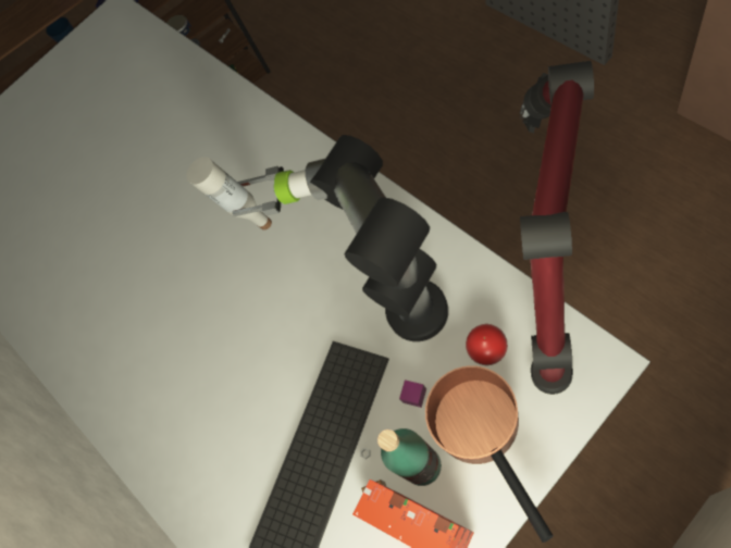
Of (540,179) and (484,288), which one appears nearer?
(540,179)

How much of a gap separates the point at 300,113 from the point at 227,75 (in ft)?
2.791

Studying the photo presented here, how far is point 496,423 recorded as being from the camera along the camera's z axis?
1.276 metres

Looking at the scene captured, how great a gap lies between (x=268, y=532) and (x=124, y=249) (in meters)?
0.782

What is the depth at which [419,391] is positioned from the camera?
130.4cm

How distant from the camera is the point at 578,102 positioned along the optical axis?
1026mm

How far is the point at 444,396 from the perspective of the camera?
4.340 ft

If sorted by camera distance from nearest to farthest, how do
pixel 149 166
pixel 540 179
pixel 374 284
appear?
pixel 540 179
pixel 374 284
pixel 149 166

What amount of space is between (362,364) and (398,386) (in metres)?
0.088

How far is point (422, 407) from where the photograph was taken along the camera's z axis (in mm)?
1330

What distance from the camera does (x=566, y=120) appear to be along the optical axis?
3.284 feet

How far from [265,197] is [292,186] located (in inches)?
13.08

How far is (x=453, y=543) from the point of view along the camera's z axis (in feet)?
3.354

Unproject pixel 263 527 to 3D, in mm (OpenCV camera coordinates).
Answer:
(-195, 490, 1303)

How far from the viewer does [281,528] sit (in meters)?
1.292

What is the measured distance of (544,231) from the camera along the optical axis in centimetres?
89.9

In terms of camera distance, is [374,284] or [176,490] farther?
[176,490]

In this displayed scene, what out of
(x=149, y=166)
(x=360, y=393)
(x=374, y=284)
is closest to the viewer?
(x=374, y=284)

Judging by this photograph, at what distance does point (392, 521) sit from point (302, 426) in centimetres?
36.7

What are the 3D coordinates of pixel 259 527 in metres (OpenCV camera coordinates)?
(-0.203, 0.491, 1.306)

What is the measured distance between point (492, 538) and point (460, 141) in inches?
61.38

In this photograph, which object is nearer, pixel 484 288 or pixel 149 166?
pixel 484 288

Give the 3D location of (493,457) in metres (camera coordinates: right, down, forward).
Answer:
(0.227, 0.325, 1.169)
